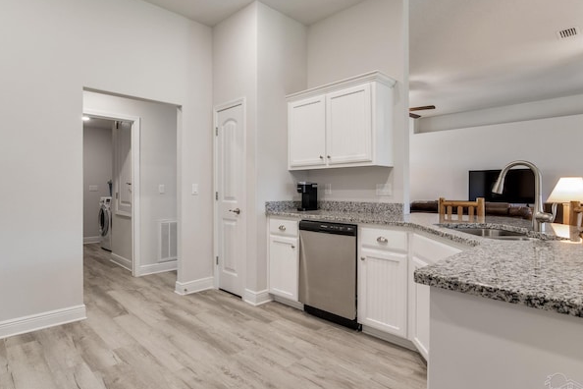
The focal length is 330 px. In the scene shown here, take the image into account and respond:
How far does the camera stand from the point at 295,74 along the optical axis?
3672 mm

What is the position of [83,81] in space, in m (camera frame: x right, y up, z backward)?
(-1.82, 0.99, -2.86)

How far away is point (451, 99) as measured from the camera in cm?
722

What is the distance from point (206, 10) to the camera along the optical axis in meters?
3.43

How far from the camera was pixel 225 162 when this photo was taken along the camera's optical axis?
3.65 meters

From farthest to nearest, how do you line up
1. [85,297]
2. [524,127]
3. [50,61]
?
[524,127] → [85,297] → [50,61]

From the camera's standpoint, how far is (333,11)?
3.45 metres

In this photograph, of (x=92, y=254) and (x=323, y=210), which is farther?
(x=92, y=254)

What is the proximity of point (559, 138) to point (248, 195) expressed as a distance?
6.68m

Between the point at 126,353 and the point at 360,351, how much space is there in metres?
1.64

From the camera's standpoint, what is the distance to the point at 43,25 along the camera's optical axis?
266 cm

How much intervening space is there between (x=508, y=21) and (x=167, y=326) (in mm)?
4782

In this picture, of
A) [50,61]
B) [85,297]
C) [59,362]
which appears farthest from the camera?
[85,297]

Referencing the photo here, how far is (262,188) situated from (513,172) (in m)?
6.66

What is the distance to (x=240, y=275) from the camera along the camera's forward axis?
344 centimetres

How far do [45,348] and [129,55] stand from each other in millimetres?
2576

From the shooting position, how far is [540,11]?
3587 mm

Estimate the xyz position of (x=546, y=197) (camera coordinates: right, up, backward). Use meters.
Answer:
(5.23, -0.07, -6.85)

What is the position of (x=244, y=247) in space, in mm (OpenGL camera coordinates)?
(-485, -546, -3392)

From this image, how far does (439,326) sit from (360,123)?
7.46 feet

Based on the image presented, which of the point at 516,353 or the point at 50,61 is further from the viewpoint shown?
the point at 50,61

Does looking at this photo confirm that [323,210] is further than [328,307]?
Yes

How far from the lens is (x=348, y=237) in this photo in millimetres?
2672
